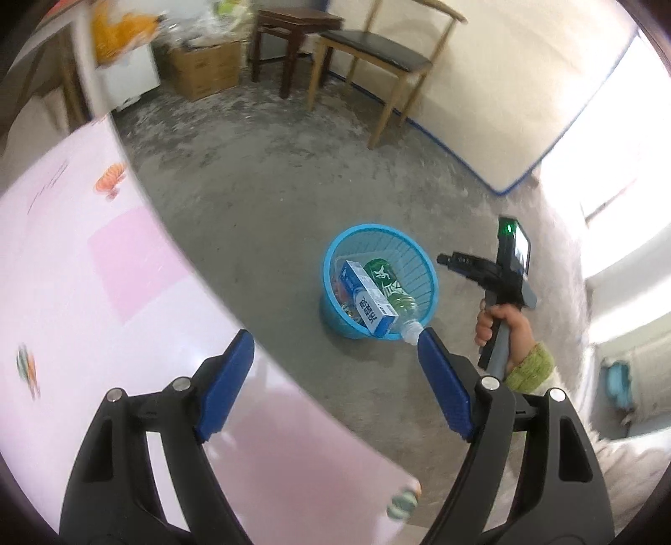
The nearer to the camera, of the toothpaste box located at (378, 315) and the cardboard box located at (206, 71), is the toothpaste box.
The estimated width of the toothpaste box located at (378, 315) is 57 millimeters.
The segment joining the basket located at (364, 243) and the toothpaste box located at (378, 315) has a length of 204 millimeters.
